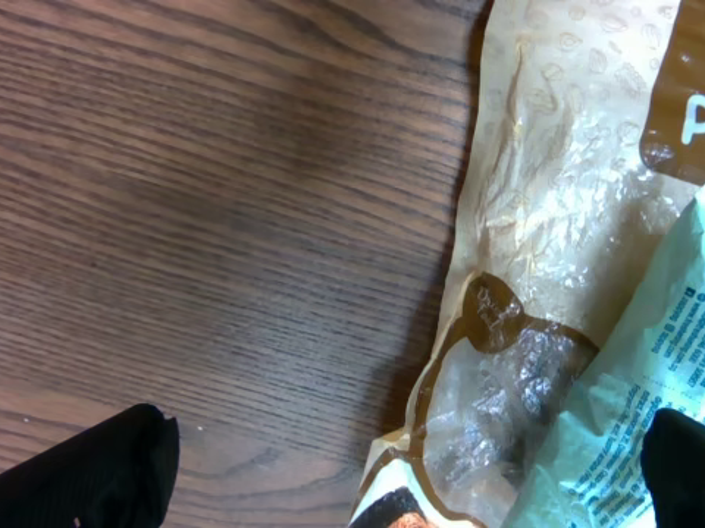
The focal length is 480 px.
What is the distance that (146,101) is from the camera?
0.488 ft

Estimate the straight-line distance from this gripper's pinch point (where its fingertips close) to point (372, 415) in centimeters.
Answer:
8.5

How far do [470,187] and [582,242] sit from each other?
38 millimetres

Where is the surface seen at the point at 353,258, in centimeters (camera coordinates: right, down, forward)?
(0.1, -0.2, 15.7)

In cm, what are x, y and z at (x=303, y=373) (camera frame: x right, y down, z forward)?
(-1.7, 4.0, 17.5)

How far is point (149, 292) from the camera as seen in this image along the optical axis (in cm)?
17.1

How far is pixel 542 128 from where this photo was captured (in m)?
0.114

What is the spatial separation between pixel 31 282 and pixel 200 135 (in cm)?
8.4

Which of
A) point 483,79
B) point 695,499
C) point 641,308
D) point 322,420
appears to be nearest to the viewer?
point 695,499

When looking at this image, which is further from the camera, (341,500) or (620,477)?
(341,500)

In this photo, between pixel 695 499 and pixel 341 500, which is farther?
pixel 341 500

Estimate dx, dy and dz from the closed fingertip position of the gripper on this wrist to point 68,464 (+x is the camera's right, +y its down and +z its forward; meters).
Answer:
(-0.049, -0.005, -0.022)

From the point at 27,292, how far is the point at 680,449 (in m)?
0.199

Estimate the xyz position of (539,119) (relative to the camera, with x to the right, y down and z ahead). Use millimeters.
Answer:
(47, -36, 115)

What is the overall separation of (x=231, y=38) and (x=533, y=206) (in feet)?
0.318

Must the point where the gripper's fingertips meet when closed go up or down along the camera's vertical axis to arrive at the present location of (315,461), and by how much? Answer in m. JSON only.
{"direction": "down", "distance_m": 0.043}

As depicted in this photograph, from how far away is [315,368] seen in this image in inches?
6.82

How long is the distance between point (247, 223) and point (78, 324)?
0.076 meters

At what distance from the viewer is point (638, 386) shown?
99mm

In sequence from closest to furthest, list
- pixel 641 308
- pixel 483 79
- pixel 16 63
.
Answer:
pixel 641 308, pixel 483 79, pixel 16 63

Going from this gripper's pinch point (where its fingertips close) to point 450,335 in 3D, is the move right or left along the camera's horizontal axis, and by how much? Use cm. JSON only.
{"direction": "right", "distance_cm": 2.2}

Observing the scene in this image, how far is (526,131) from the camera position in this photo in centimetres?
11.6

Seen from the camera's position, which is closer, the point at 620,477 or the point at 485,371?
the point at 620,477

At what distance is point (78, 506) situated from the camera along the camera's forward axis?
0.075 metres

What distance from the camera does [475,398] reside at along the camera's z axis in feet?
0.460

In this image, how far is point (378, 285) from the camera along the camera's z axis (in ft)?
0.522
